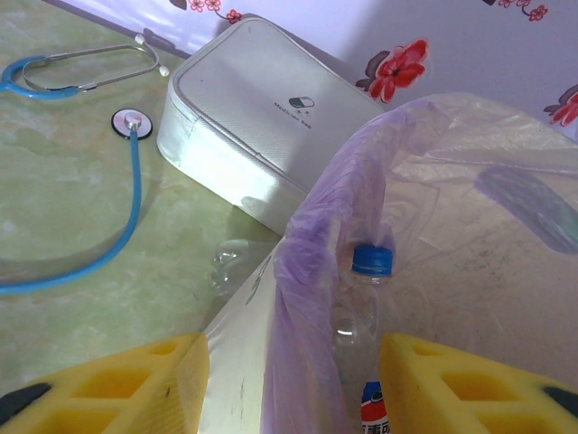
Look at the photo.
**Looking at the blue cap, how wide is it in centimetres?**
2.2 cm

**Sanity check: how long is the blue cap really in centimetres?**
3.2 cm

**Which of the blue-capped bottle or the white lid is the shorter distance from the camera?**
the blue-capped bottle

